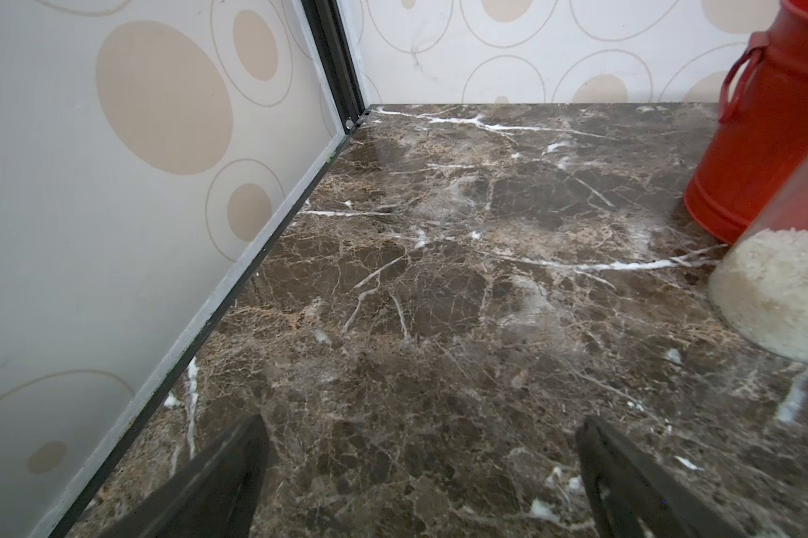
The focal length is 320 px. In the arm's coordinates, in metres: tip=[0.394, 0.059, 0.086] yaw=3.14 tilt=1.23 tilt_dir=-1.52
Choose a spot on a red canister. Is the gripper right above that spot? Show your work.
Red canister: pixel (773, 119)
Going straight down, the gripper lands at: (442, 485)
Gap right in the picture ≈ 0.188 m
Gap up in the picture ≈ 0.134 m
Picture right, in the arm's axes = (cos(yaw), sin(yaw)) = (cos(3.14), sin(3.14)) = (-1.000, 0.002)
Picture up, in the arm's axes = (-sin(yaw), cos(yaw)) = (-0.002, -1.000)
Move = gap right * picture right + gap up * picture up = 0.188 * (-1.000, 0.002) + 0.134 * (-0.002, -1.000) = (-0.188, -0.134) m
New position = tip + move = (0.394, 0.059) + (-0.188, -0.134) = (0.206, -0.075) m
Distance to move = sqrt((-0.188)^2 + (-0.134)^2) = 0.231 m
Lined up (within 0.02 m)? 0.231 >= 0.02, so no
